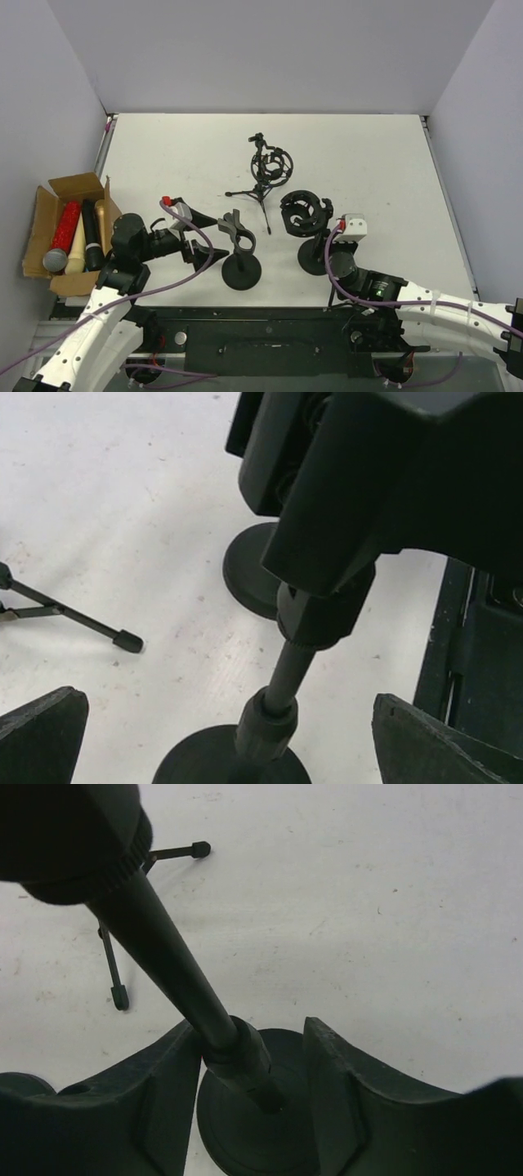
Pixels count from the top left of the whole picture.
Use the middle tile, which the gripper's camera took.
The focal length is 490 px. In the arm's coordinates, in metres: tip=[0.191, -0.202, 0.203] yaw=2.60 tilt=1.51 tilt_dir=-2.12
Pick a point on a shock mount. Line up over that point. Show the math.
Shock mount: at (491, 470)
Going straight down, the gripper lands at: (226, 701)
Error right in the picture ≈ 0.036 m
Error up in the picture ≈ 0.002 m
Picture right, in the arm's axes = (cos(yaw), sin(yaw)) = (cos(2.60), sin(2.60)) = (-0.857, 0.516)
Picture up, in the arm's axes = (-sin(yaw), cos(yaw)) = (-0.516, -0.857)
Move = error right * picture right + error up * picture up = 0.036 * (-0.857, 0.516) + 0.002 * (-0.516, -0.857) = (-0.032, 0.017) m
New position = tip + move = (0.191, -0.202) + (-0.032, 0.017) = (0.159, -0.185) m
Distance to move = sqrt((-0.032)^2 + 0.017^2) = 0.036 m
Lined up already (within 0.02 m)? 0.036 >= 0.02, so no
